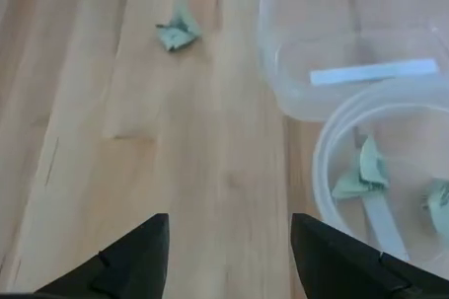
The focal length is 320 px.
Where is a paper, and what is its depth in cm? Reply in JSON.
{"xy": [180, 33], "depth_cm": 25.0}
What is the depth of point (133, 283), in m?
0.069
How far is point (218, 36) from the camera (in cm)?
25.3
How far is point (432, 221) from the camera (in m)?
0.180
